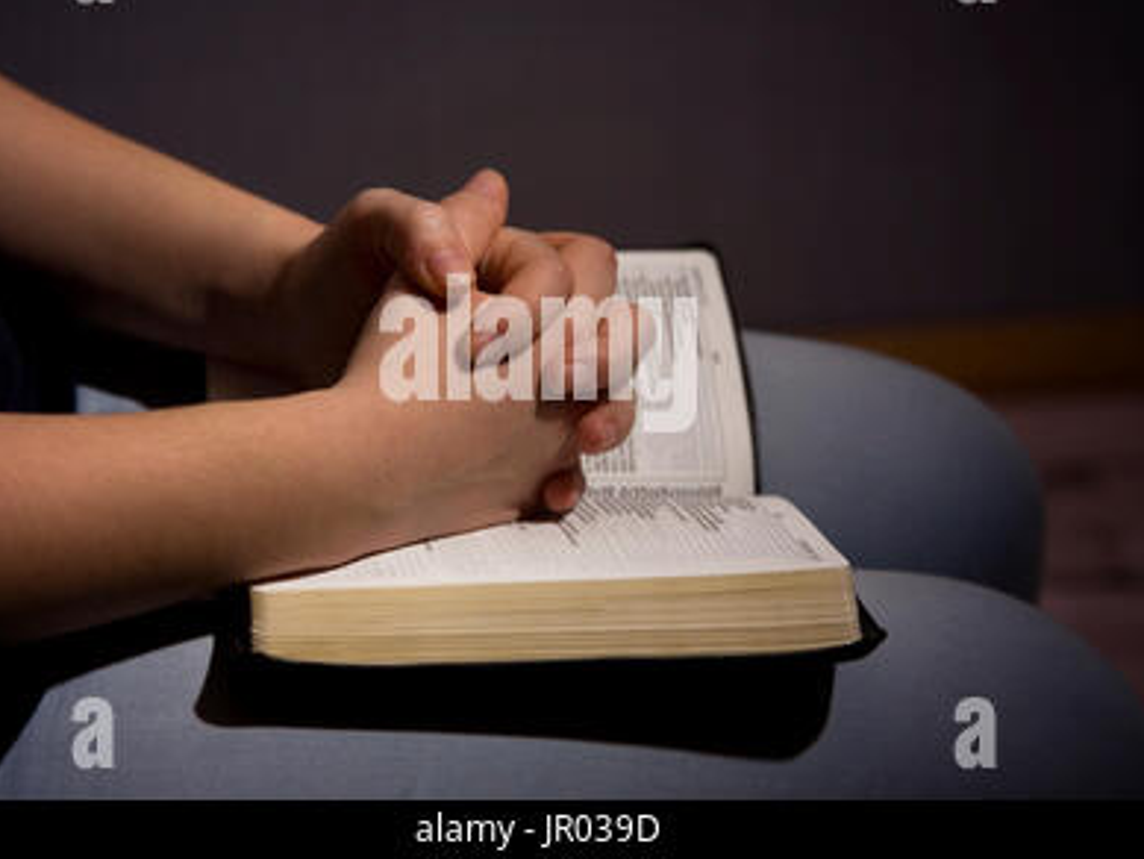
Operator: Can you tell how far the open book is from the camera? [millimeters] Leave out the unit.
Robot: 558
